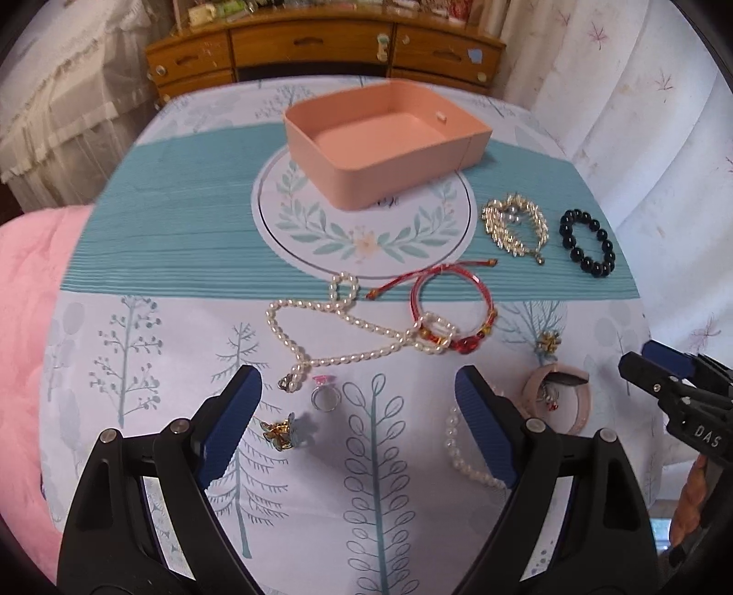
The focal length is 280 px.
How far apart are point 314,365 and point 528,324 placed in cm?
16.1

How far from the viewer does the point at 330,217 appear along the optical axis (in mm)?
221

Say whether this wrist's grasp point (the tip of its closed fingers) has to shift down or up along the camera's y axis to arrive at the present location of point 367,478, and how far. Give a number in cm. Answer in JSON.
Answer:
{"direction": "down", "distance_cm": 7.8}

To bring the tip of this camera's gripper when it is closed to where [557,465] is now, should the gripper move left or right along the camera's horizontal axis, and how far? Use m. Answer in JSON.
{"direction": "right", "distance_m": 0.053}

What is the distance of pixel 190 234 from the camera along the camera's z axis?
0.680ft

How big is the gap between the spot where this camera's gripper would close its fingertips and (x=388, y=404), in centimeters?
5.0

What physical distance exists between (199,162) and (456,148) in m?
0.27

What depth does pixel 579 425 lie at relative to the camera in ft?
0.50

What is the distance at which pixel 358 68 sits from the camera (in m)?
0.67

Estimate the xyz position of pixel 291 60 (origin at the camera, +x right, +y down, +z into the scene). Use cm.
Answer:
(-20.7, -69.6, 63.6)

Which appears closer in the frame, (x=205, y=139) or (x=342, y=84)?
(x=205, y=139)

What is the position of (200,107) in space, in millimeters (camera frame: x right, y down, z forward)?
(-243, -276, 315)

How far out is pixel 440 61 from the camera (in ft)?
2.05

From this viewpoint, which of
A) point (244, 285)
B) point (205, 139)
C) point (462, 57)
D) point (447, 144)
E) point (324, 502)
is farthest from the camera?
point (462, 57)

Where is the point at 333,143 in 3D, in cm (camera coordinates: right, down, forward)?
(-2.7, -15.0, 26.6)

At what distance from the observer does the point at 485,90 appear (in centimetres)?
69.3

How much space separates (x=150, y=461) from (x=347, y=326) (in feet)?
0.46

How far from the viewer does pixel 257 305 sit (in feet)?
0.60

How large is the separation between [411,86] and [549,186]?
208mm

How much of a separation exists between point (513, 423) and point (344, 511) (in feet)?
0.39

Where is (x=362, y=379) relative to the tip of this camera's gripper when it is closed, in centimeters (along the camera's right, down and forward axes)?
(0.2, 2.1, 3.6)

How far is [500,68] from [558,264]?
814 mm

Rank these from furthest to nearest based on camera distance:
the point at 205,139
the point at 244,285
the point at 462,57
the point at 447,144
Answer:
the point at 462,57 > the point at 205,139 > the point at 447,144 > the point at 244,285

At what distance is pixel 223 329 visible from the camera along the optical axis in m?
0.17

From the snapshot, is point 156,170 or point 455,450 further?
point 156,170

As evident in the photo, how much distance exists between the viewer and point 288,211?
22.1cm

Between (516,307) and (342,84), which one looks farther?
(342,84)
